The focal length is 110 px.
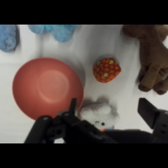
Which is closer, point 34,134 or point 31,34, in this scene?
point 34,134

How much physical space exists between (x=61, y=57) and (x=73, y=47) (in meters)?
0.04

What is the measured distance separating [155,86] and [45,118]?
11.98 inches

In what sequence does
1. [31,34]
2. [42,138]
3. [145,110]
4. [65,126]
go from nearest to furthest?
[42,138], [65,126], [145,110], [31,34]

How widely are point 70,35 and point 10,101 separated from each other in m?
0.28

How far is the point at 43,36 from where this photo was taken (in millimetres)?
312

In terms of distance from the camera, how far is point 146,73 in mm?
290

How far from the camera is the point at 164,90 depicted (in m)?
0.31

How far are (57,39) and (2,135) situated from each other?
379 millimetres

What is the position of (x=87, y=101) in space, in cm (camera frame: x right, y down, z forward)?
(1.1, 5.5, 35.9)

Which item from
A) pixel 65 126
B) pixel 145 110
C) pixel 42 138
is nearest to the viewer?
pixel 42 138

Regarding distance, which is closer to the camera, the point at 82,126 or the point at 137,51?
the point at 82,126

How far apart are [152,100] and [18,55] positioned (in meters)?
0.42

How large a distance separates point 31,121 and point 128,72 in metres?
0.35

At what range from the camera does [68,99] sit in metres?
0.35

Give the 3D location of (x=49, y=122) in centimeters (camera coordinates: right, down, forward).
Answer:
(-2.9, 3.3, 9.8)

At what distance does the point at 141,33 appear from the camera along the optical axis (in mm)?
263

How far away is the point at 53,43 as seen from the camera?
316 mm

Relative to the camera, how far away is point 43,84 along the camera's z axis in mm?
343

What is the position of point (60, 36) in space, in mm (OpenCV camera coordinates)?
(-48, -100, 243)

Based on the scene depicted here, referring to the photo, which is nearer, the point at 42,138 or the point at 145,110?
the point at 42,138

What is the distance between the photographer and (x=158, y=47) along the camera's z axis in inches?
10.33

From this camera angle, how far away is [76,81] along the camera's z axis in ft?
1.03
